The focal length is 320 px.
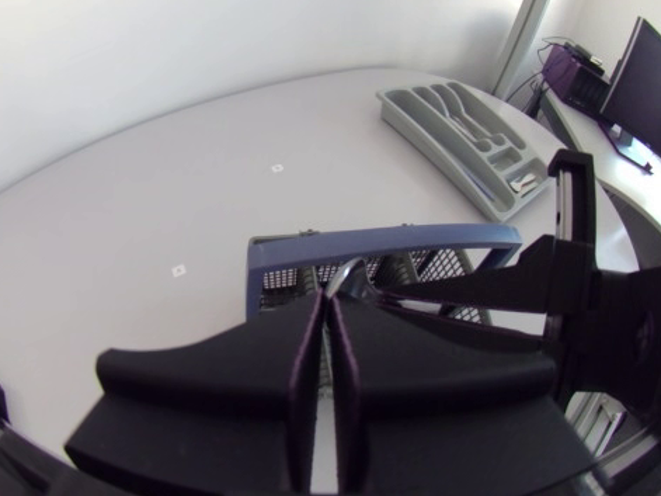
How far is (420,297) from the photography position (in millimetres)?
131

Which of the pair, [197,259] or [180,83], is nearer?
[197,259]

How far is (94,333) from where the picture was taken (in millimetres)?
321

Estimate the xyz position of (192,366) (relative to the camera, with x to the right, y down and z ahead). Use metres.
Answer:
(-0.022, 0.019, 0.045)

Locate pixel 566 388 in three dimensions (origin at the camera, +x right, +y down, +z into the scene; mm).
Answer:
(95, 59, 94)

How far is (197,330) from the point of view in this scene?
353 millimetres

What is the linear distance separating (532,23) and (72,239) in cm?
118.6

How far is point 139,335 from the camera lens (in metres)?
0.335

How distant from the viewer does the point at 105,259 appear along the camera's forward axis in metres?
0.379

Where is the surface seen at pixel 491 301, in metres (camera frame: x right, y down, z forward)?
(0.063, 0.022, 0.112)

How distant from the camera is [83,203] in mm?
420

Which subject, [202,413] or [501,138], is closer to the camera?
[202,413]

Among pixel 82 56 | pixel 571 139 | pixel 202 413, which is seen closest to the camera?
pixel 202 413

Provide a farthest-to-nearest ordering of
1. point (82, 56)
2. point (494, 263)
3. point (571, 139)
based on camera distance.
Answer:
1. point (571, 139)
2. point (82, 56)
3. point (494, 263)

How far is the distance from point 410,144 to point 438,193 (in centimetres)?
13.3

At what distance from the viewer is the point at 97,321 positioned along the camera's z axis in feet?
1.086

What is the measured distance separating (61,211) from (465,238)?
1.956ft

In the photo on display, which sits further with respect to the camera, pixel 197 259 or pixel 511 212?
pixel 511 212

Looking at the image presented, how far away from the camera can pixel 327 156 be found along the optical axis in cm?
54.5

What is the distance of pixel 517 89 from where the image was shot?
1151mm

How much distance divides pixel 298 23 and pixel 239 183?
40.8cm

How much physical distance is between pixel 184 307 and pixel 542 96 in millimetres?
1534

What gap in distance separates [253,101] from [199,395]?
0.677 meters
